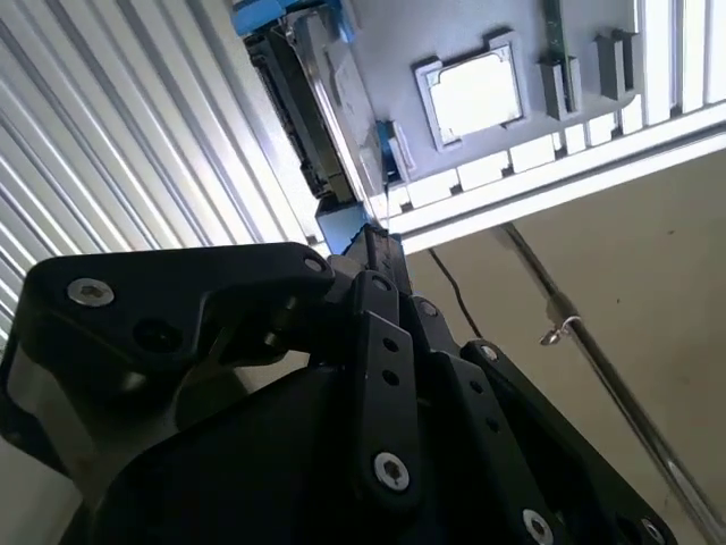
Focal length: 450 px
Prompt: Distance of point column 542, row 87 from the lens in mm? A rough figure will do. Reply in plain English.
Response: Somewhere near 288 mm.

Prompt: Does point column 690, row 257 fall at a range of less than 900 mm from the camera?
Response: Nope

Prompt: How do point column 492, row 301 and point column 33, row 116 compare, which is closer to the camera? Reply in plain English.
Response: I'd say point column 33, row 116.

